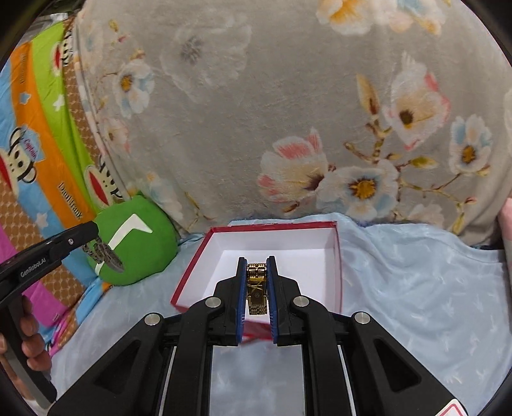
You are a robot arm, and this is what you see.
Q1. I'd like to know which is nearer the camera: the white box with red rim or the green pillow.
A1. the white box with red rim

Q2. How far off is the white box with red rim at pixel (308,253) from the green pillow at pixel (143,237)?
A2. 0.513 m

